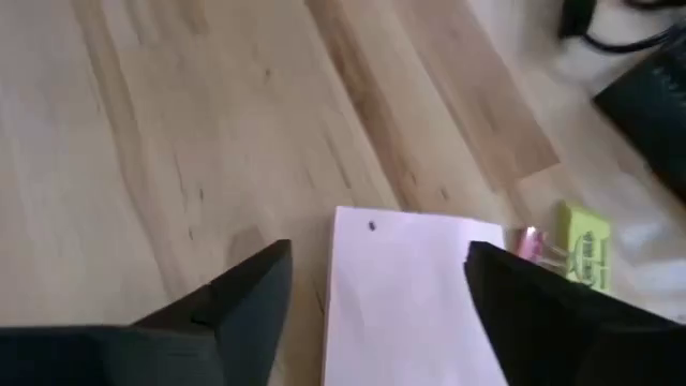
Of pixel 50,60 and pixel 586,41, nearest the camera position is pixel 50,60.
The distance from the camera to pixel 554,209 is 0.16 m.
Pixel 522,213 sits 0.16 m from the camera.
The depth of pixel 59,32 is 0.15 m.
Judging by eye, pixel 256,117 is 0.15 m from the camera.
Straight-line distance, pixel 59,32 to pixel 554,209: 0.23 m.
The distance separating pixel 586,41 and pixel 256,117 is roughly 0.18 m.
